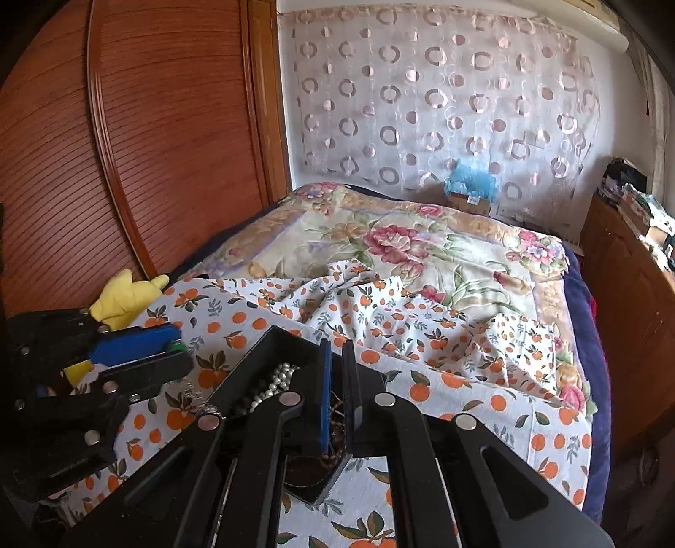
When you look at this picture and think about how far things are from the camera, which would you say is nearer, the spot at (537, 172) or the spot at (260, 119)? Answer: The spot at (260, 119).
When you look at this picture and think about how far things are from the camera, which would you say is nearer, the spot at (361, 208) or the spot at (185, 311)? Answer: The spot at (185, 311).
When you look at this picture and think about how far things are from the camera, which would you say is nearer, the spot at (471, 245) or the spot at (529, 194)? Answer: The spot at (471, 245).
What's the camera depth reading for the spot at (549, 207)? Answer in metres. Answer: 1.32 meters.
